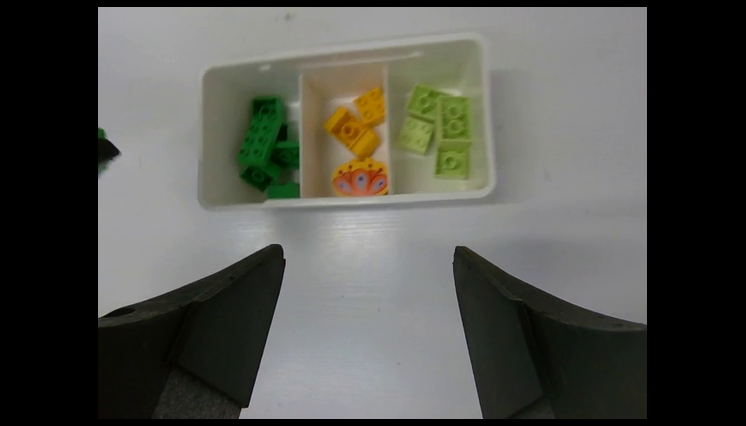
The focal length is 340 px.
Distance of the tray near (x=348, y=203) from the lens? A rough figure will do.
0.29 m.
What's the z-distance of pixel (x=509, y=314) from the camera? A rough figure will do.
I'd say 0.08 m.
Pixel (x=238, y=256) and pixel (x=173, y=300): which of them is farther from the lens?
Pixel (x=238, y=256) is farther.
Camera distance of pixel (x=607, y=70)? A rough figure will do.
Around 0.36 m.
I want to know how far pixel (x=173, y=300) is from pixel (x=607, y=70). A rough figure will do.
Roughly 0.44 m in a straight line.
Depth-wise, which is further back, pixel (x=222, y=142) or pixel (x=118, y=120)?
Farther: pixel (x=118, y=120)
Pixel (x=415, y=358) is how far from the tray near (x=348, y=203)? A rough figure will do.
It's about 0.20 m.
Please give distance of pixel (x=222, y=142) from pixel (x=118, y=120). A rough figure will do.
0.21 m
